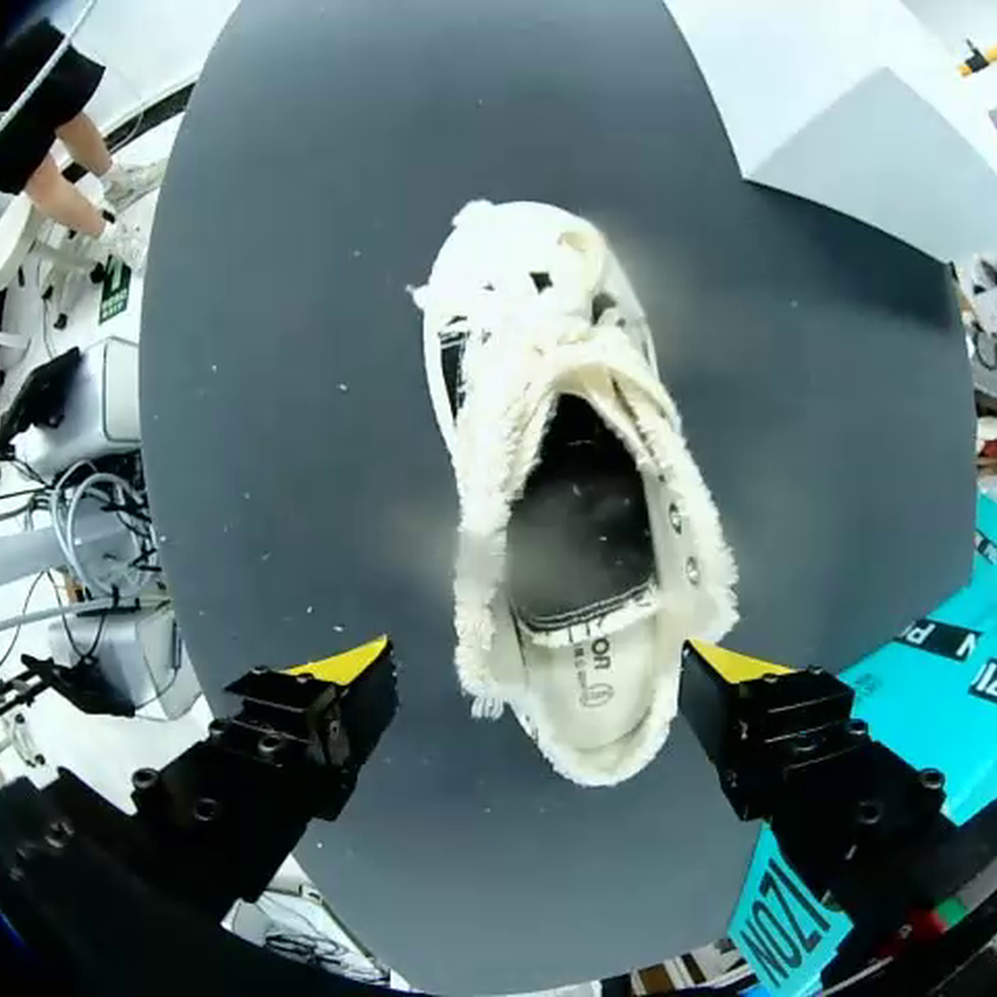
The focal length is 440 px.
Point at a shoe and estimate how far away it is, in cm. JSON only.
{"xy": [593, 551], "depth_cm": 14.3}
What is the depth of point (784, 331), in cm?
22.3
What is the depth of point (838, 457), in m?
0.239
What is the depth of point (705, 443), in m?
0.220
